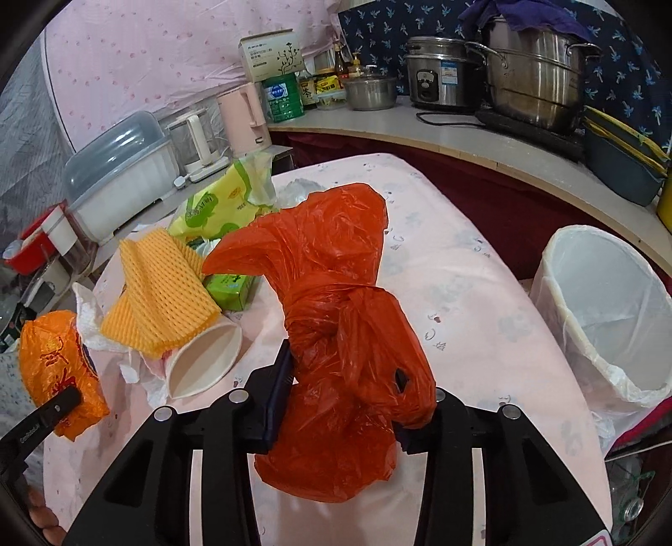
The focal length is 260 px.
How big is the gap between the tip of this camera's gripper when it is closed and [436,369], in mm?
85

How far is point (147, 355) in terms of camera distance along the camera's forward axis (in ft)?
0.531

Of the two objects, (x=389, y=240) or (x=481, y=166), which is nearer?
(x=389, y=240)

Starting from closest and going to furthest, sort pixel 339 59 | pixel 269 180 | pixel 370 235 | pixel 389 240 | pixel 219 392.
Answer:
pixel 370 235 < pixel 219 392 < pixel 389 240 < pixel 269 180 < pixel 339 59

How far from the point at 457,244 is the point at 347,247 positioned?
189 millimetres

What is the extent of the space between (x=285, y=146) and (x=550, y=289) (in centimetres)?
86.9

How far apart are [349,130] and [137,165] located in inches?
23.24

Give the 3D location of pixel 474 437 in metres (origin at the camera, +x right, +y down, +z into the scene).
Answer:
(0.042, 0.048, 0.061)

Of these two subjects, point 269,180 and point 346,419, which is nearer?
point 346,419

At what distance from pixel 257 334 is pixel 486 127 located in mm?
654

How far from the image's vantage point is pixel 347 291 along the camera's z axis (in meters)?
0.100

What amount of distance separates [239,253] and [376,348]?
0.081m

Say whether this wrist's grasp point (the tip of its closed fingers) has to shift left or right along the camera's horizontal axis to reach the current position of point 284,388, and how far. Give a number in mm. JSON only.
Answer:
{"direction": "left", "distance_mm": 20}

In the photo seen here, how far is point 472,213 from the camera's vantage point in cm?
53.5

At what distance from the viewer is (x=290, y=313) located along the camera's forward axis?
0.103 m

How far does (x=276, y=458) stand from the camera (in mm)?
78

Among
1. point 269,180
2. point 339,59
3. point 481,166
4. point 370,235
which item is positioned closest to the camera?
point 370,235

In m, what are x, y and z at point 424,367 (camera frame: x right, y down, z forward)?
(0.027, 0.027, 0.075)

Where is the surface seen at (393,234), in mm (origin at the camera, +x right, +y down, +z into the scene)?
(62, -54, 283)

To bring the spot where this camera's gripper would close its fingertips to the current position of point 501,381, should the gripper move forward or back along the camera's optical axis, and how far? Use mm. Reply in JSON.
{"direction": "forward", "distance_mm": 21}

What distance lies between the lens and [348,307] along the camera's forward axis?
0.094 metres

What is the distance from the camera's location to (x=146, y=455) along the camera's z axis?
46 mm

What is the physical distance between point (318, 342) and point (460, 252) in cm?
20.2

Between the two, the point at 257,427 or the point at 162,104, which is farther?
the point at 162,104

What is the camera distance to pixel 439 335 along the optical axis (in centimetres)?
18.8

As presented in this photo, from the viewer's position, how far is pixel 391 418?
0.070 metres

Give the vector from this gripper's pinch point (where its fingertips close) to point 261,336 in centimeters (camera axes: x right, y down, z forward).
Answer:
(-6.8, 1.1, 9.0)
